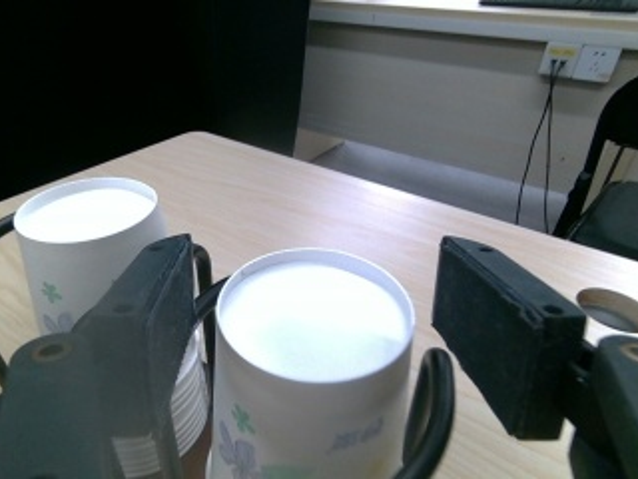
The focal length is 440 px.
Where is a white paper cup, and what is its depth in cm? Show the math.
Pixel: (88, 224)
Endpoints: (24, 267), (165, 233)
Span in the image = sqrt((165 - 24)^2 + (267 - 233)^2) = 145 px
Actual span: about 5.2 cm
Depth = focal length * actual span / span in the image = 440 * 5.2 / 145 = 15.8 cm
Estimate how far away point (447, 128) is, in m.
1.419
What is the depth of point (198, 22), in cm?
103.5
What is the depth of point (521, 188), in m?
1.360
